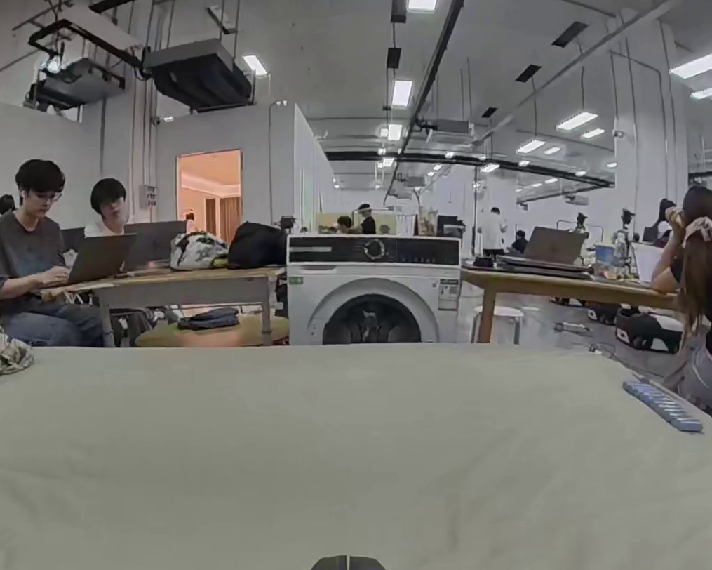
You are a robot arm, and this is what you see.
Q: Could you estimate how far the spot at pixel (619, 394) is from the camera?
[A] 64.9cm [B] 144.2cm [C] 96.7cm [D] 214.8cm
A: A
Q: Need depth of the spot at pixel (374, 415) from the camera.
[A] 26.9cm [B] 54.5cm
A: B
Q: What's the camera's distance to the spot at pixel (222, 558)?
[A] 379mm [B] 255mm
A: B
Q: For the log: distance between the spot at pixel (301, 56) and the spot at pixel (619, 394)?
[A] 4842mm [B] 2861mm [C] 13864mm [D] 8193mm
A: D
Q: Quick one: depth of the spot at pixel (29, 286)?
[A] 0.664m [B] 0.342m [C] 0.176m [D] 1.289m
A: D
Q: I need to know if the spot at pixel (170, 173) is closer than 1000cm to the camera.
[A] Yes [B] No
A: A
